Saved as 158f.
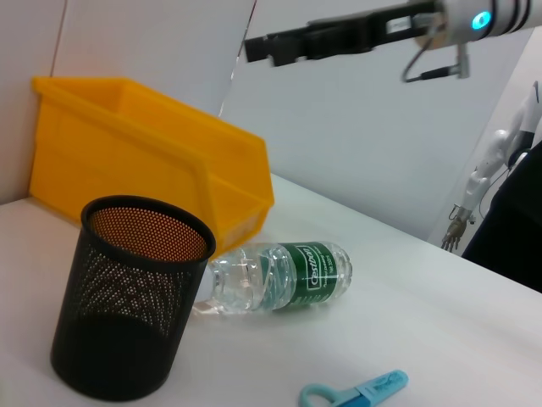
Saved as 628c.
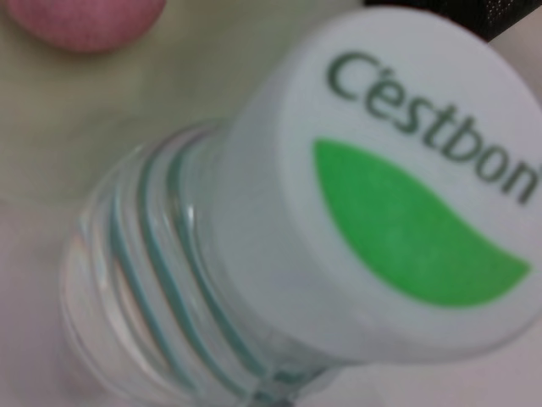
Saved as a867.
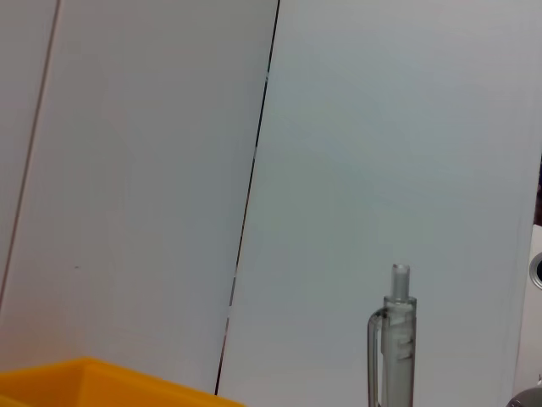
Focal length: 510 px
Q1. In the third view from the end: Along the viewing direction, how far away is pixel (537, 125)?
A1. 1.922 metres from the camera.

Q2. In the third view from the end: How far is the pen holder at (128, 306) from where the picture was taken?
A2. Depth: 0.301 metres.

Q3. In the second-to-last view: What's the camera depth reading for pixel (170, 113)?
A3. About 0.230 metres from the camera.

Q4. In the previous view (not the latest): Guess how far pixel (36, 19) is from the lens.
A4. About 0.195 metres.

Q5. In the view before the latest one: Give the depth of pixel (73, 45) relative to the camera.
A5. Close to 0.207 metres.

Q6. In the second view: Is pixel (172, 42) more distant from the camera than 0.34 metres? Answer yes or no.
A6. No.

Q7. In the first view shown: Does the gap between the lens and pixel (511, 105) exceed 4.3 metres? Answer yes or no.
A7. No.

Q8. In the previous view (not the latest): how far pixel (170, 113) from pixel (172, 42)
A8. They're about 0.035 metres apart.

